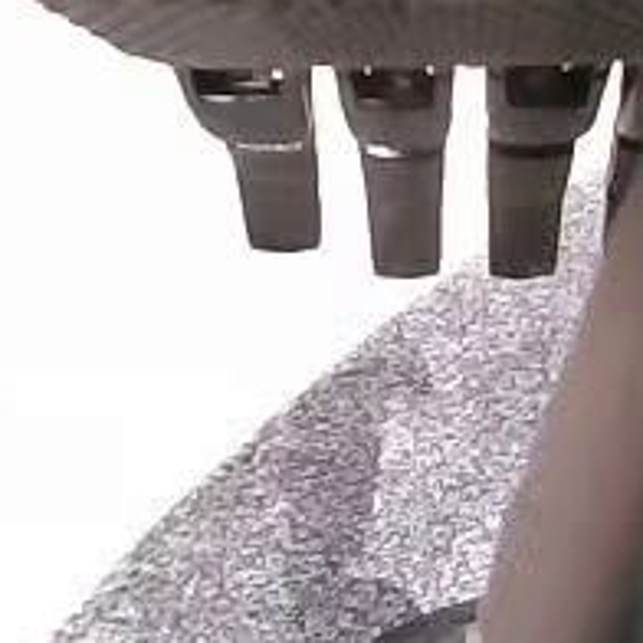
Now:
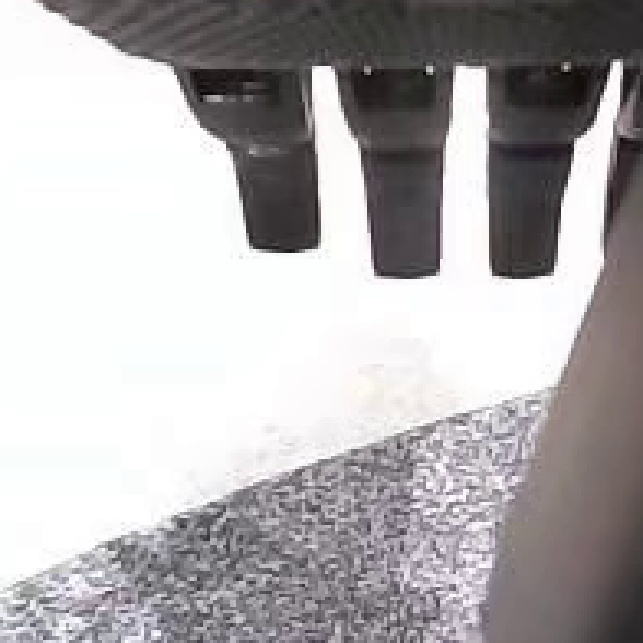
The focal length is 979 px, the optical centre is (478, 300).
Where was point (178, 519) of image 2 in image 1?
[227, 465]
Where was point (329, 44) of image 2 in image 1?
on the gripper
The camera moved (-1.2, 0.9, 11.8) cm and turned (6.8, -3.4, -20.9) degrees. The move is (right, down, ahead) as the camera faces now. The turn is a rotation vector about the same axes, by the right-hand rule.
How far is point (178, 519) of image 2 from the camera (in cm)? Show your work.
In image 1: (227, 465)
Lens distortion: small
With the camera's turn undone = (227, 465) rotated by (-6.8, 3.4, 20.9) degrees = (219, 490)
Shift in x = 219 - 178 = 41 px
Pixels from centre = 219 - 478 = -259 px
Depth = (focal length × move right - pixels from centre × move ahead) / shift = (979 × (-1.2) - (-259) × 11.8) / 41 = (-1174.8 - (-3056.2)) / 41 = 1881.4 / 41 = 45.9 cm
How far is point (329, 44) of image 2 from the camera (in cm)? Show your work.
In image 1: it moves with the camera, so can't triangulate
Depth ≈ 8.4 cm
